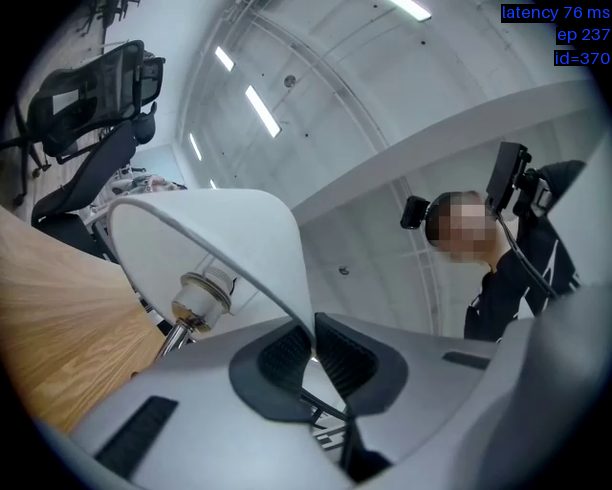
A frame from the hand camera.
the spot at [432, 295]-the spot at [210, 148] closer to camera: the spot at [432, 295]
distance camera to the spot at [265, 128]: 9 feet
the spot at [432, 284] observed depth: 7 feet
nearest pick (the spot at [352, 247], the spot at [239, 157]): the spot at [352, 247]
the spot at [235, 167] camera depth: 13 feet
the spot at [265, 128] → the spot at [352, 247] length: 12 feet
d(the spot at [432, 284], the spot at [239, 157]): 19 feet
